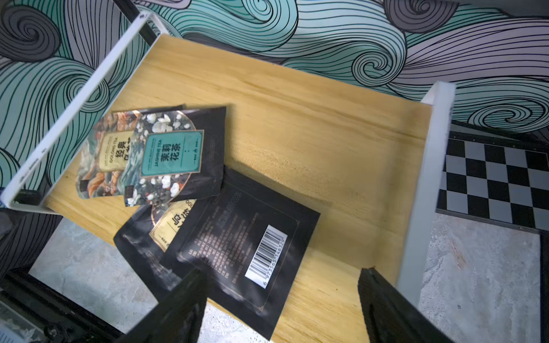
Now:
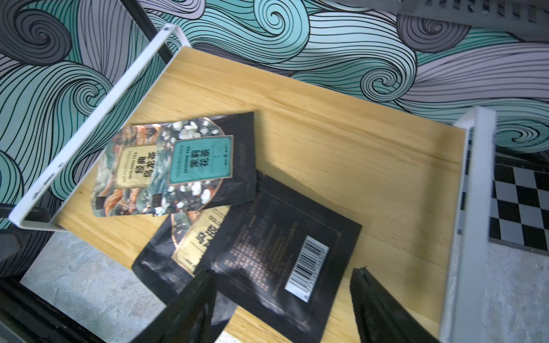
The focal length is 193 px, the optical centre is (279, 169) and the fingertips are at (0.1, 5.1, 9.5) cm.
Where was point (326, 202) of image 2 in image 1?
[288, 191]
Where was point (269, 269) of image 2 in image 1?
[229, 257]
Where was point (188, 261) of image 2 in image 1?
[163, 239]
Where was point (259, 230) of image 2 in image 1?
[221, 221]
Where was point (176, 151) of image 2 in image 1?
[149, 145]
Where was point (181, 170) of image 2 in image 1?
[152, 163]
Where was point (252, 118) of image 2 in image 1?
[223, 113]
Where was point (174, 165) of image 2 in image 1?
[146, 158]
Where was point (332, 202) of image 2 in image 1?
[294, 190]
